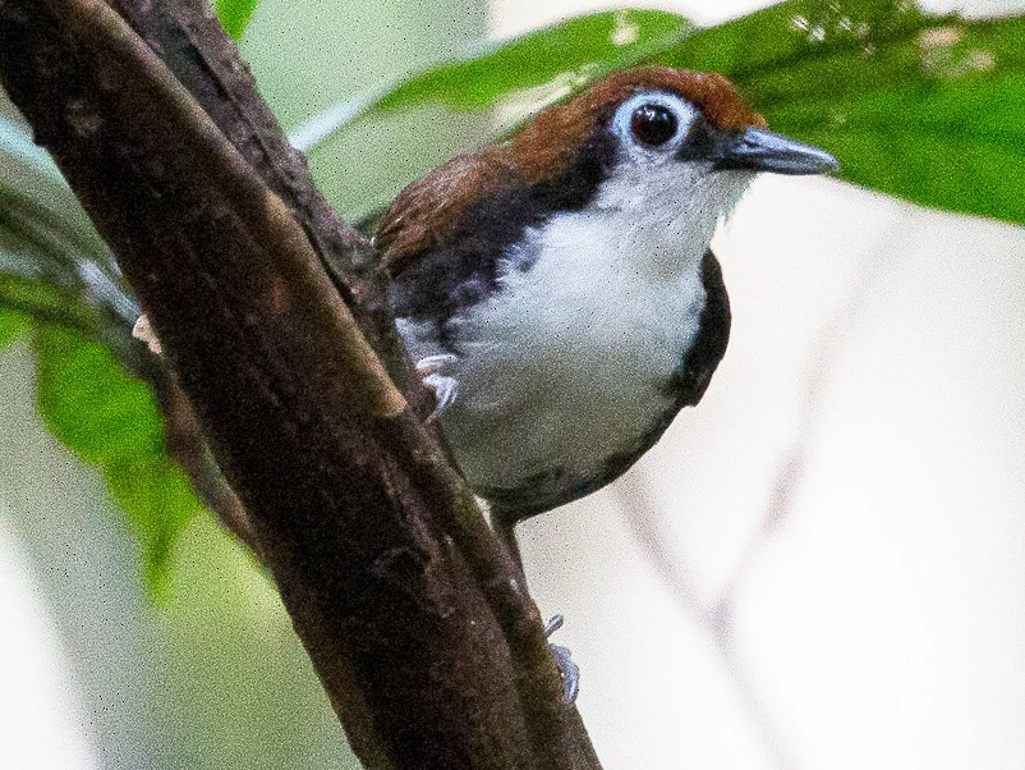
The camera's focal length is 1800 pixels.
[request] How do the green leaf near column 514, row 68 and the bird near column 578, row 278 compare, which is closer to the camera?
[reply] the bird
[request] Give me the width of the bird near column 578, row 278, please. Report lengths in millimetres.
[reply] around 43 millimetres
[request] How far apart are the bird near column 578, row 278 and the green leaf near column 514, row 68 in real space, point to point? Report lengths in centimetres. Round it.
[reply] around 5 centimetres
